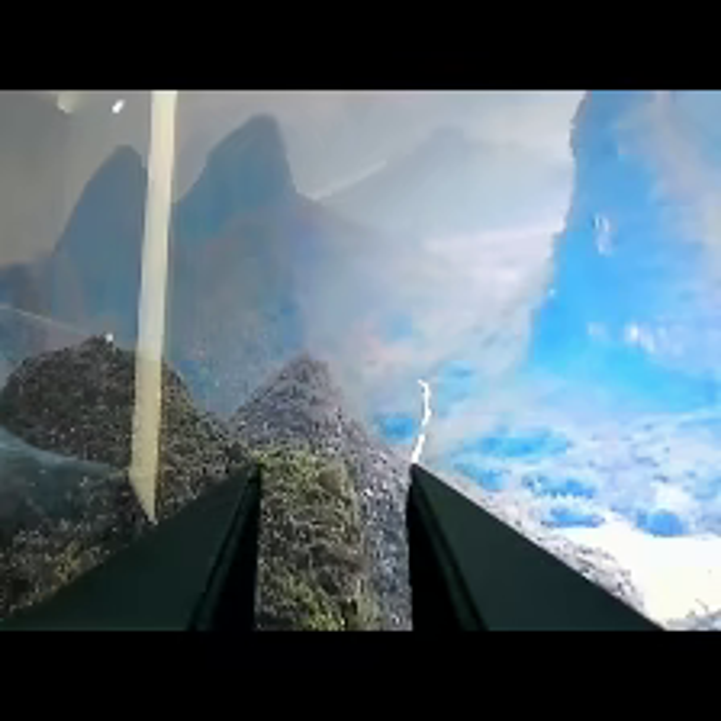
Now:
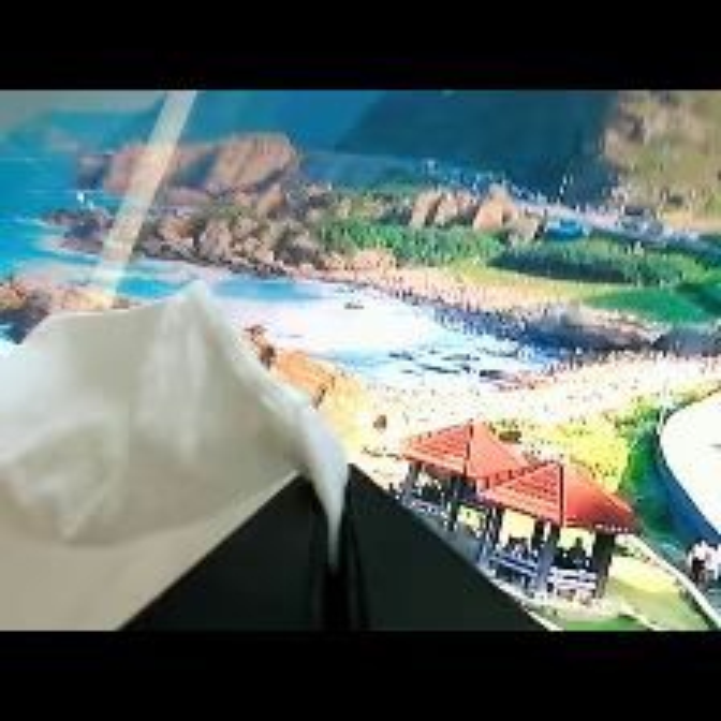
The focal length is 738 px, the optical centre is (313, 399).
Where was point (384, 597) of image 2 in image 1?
on the gripper
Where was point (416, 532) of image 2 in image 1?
on the gripper
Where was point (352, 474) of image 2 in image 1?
on the gripper
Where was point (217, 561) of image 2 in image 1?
on the gripper
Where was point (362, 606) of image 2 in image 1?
on the gripper
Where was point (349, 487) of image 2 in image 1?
on the gripper
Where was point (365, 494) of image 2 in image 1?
on the gripper
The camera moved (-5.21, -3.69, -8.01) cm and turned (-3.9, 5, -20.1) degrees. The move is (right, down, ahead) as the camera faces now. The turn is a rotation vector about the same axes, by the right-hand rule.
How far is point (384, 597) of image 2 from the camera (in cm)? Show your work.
In image 1: it moves with the camera, so can't triangulate
Estimated depth ≈ 10.8 cm
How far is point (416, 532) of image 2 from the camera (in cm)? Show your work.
In image 1: it moves with the camera, so can't triangulate
Estimated depth ≈ 12.8 cm
